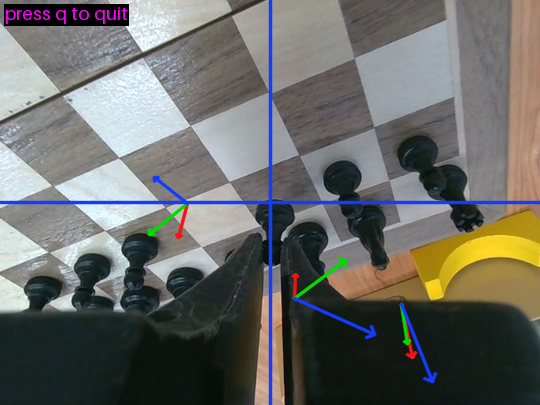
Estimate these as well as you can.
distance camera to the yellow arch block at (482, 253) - 23.4cm
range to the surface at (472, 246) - 22.9cm
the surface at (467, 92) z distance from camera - 13.5cm
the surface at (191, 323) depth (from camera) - 7.1cm
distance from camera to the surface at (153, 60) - 12.0cm
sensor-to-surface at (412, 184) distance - 16.6cm
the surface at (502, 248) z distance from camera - 22.7cm
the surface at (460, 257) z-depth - 23.3cm
